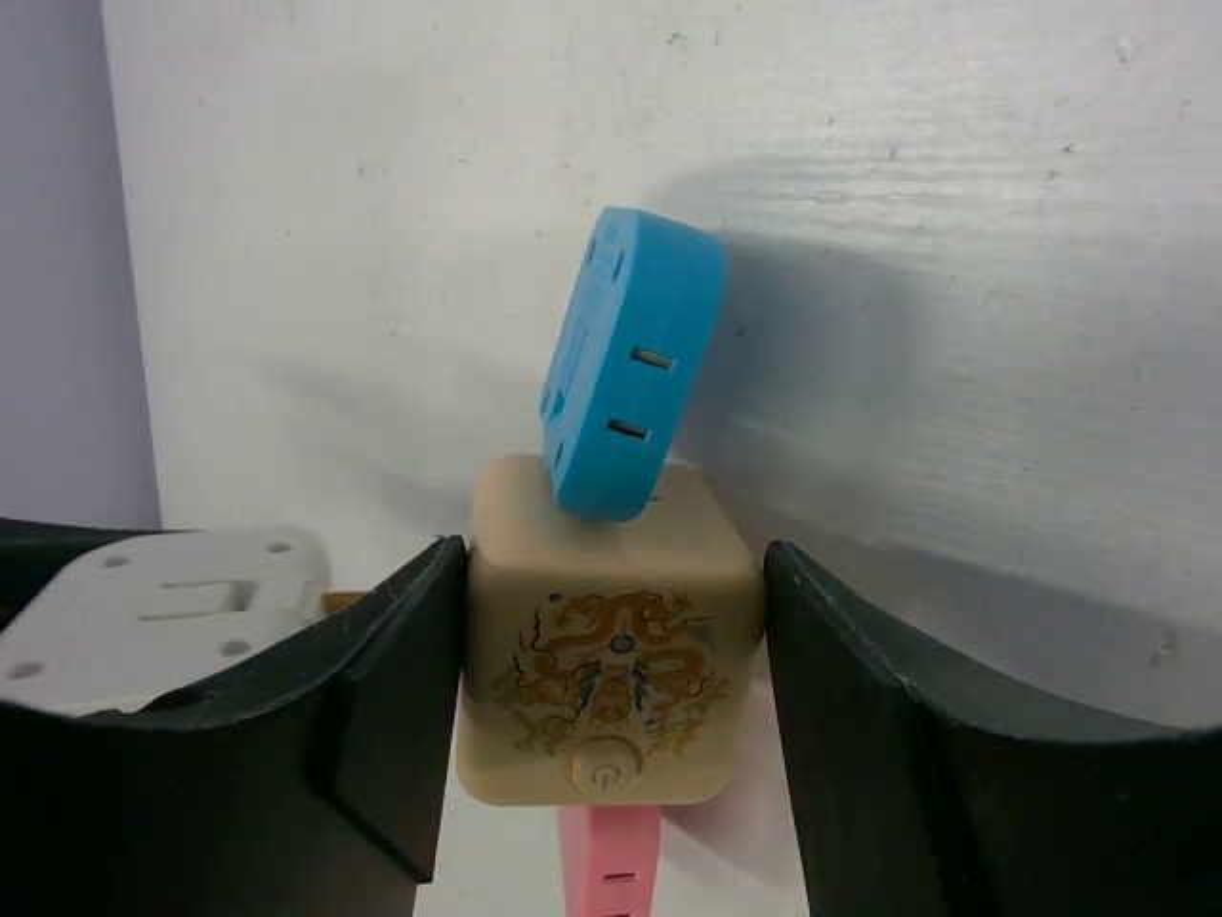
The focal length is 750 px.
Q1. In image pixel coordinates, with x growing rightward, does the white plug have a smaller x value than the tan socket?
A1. yes

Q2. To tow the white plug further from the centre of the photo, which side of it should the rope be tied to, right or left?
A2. left

